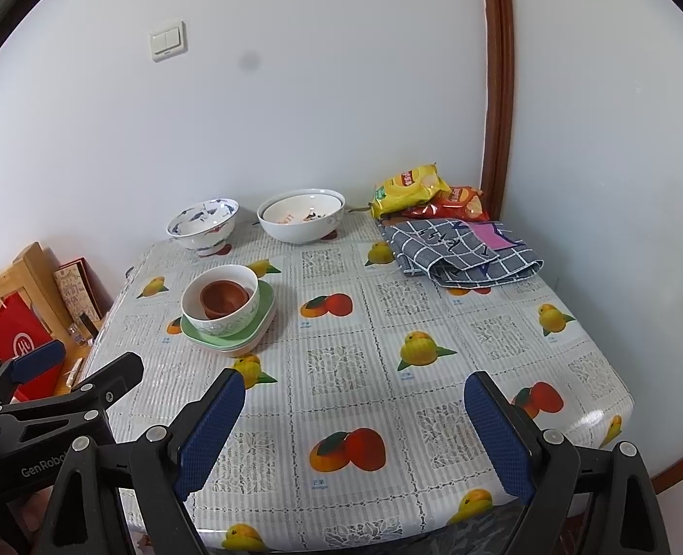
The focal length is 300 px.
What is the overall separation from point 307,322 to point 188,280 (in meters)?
0.29

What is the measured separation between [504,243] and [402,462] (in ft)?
1.47

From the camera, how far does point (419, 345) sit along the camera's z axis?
0.40m

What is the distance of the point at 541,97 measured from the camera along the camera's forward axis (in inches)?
18.99

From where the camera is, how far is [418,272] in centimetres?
51.4

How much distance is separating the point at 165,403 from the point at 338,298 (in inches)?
12.44

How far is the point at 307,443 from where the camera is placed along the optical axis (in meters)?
0.30

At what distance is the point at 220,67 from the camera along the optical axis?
0.52 metres

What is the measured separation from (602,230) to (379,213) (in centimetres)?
49.3

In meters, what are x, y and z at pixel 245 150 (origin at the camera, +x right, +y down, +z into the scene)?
(-0.233, -0.307, 0.653)

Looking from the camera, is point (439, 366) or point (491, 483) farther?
point (439, 366)

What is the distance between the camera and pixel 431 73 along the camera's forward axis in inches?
23.35

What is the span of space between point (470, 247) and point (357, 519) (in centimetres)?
48.6

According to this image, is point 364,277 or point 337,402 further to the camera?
point 364,277

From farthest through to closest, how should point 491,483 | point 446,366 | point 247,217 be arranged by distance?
point 247,217 → point 446,366 → point 491,483

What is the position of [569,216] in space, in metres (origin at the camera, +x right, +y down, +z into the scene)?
(0.494, -0.140, 0.502)

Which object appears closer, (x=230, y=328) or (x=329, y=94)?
(x=230, y=328)

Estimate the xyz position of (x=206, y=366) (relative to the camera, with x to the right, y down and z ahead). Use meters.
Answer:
(-0.197, 0.127, 0.389)

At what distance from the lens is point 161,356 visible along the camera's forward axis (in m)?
0.41

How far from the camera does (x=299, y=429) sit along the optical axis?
0.31m

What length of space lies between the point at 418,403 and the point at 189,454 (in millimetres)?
308

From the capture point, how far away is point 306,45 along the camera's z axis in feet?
1.73

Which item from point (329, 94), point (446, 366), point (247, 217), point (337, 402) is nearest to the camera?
point (337, 402)
